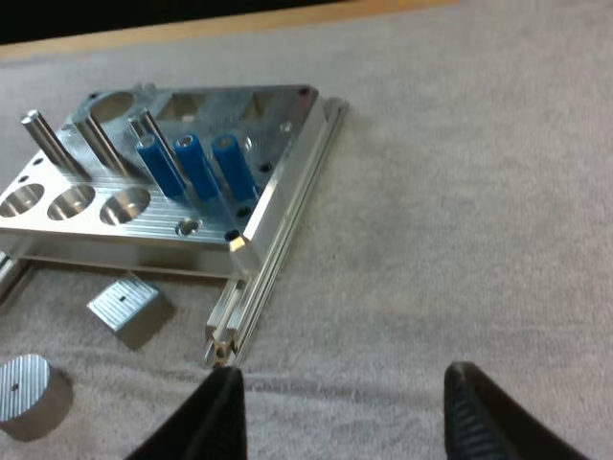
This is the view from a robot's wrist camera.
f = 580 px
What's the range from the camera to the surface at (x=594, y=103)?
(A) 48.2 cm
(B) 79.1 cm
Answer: A
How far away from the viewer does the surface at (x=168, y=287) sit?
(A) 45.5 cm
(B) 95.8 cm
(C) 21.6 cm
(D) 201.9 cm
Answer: A
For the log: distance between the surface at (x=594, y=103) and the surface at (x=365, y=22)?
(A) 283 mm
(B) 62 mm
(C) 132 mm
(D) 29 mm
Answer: A
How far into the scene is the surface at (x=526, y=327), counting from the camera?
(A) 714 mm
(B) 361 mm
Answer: B
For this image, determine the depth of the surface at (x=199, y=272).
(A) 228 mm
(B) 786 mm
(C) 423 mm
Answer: C
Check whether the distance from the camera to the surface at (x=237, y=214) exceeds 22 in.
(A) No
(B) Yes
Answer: A
